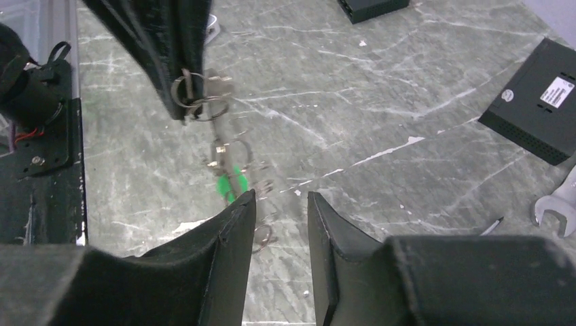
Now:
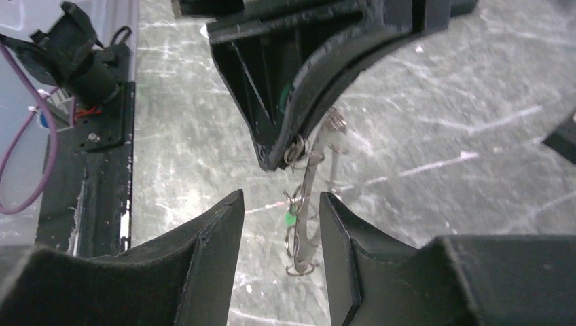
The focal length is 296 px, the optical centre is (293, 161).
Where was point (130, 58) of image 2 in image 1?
[72, 74]
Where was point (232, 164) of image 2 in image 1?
[190, 172]
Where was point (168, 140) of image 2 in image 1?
[120, 155]
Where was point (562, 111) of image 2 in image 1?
[493, 90]
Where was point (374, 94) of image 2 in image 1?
[324, 89]
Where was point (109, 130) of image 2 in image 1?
[55, 152]
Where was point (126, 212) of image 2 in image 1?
[82, 235]
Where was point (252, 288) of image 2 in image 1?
hidden
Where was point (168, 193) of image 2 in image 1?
[125, 210]
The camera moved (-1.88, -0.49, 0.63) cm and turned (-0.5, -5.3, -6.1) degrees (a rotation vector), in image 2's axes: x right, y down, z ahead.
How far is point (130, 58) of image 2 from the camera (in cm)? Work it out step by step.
Same point in image 1: (72, 74)
Lens distortion: small
Corrected for the turn = (72, 74) rotated by (0.5, 5.3, 6.1) degrees = (121, 56)
Disparity in x = 121 - 130 = -9 px, too small to triangulate
Depth ~ 48.9 cm
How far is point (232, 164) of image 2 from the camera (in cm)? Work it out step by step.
Same point in image 1: (190, 172)
Lens distortion: small
Corrected for the turn = (190, 172) rotated by (0.5, 5.3, 6.1) degrees = (219, 160)
Disparity in x = 219 - 232 = -13 px
Pixels from centre = 219 - 293 = -74 px
Depth = (focal length * move right - pixels from centre * move ahead) / disparity = (296 * (-1.88) - (-74) * 0.63) / (-13) = (-556.48 - (-46.62)) / (-13) = -509.86 / (-13) = 39.2 cm
